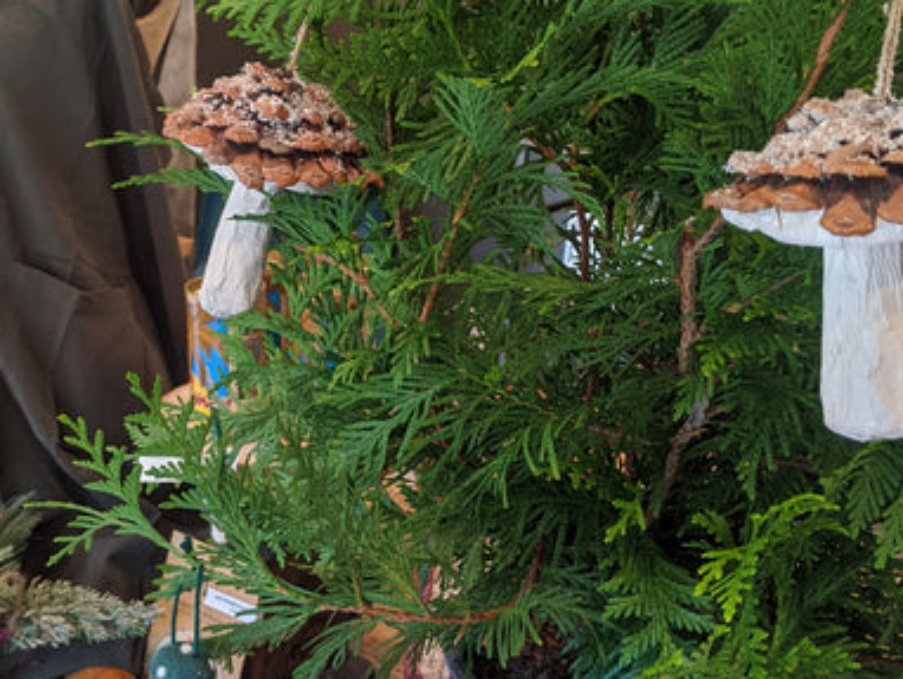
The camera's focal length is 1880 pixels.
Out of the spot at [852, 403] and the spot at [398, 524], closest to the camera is the spot at [852, 403].
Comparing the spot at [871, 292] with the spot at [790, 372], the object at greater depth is the spot at [790, 372].
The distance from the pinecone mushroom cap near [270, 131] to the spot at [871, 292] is 34.8 centimeters.
